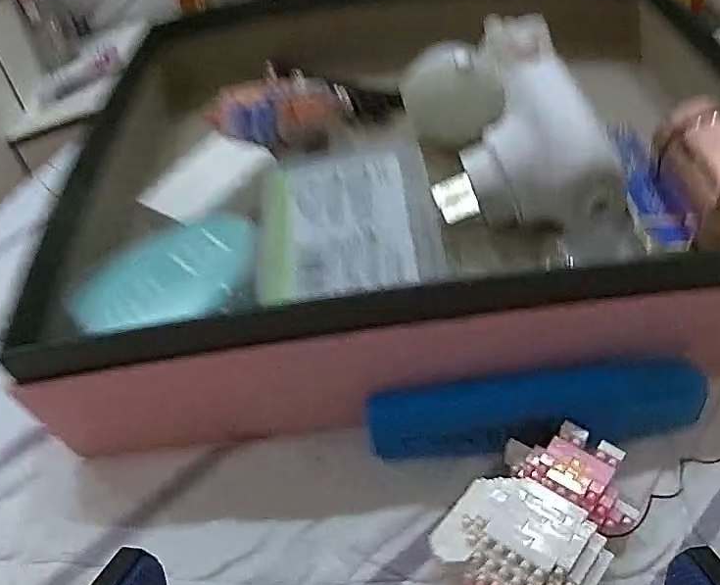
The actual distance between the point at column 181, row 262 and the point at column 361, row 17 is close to 0.190 m.
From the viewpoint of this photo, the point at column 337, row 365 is 0.151 m away.
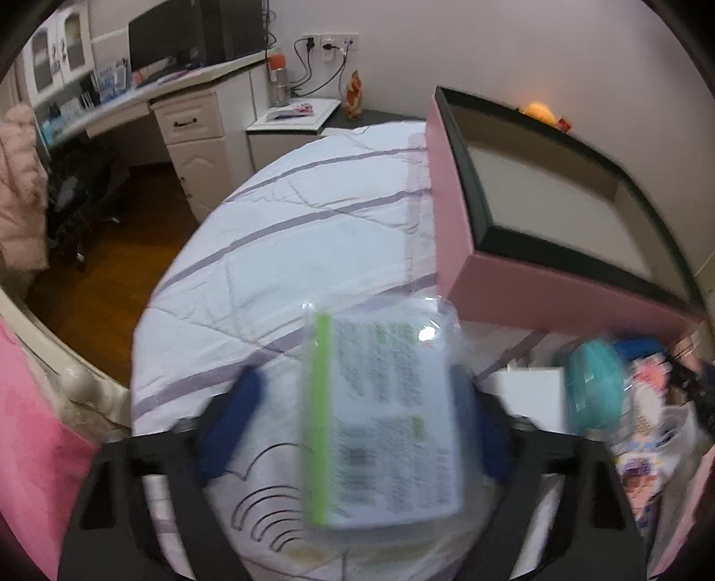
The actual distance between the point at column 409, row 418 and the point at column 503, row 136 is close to 0.302 m.
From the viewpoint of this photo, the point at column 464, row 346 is 0.124 m away.
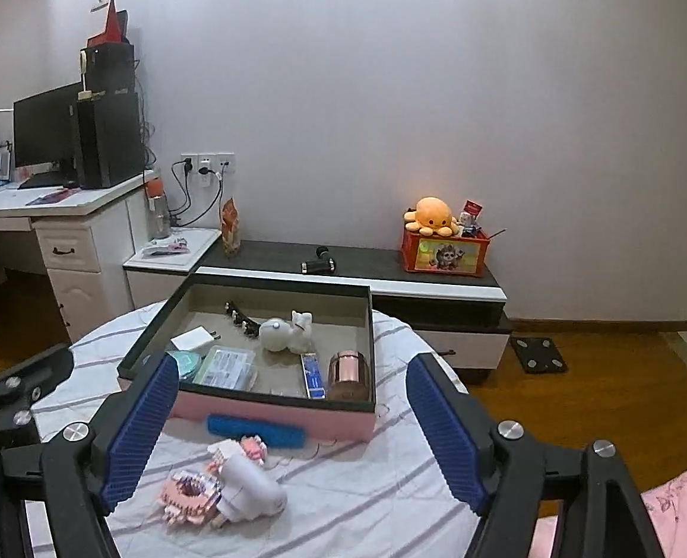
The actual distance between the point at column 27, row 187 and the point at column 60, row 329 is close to 0.747 m.
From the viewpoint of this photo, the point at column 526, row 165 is 1.405 m away.
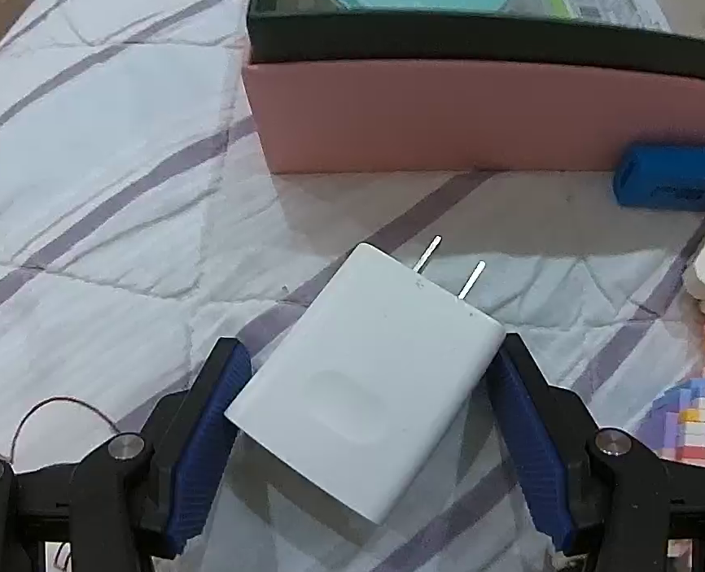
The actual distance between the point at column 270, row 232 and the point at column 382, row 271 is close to 0.043 m.
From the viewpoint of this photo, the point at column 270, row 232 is 0.136 m away.
